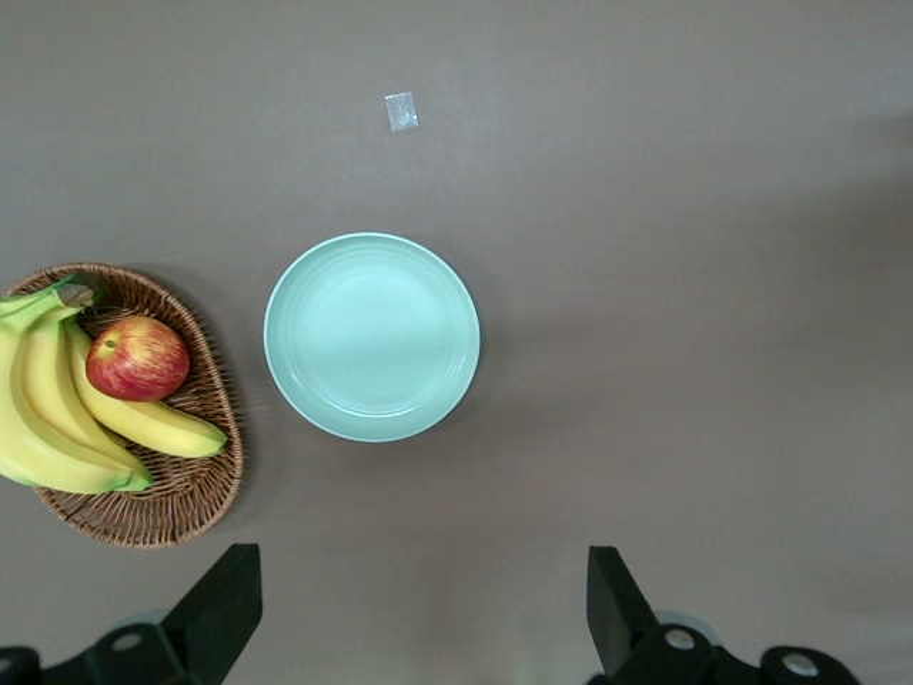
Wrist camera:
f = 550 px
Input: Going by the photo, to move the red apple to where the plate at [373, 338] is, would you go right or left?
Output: Right.
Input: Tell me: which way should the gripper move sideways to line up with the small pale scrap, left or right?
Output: Left.
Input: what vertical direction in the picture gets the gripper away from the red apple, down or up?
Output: Down.
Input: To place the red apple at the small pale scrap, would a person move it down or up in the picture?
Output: Up.
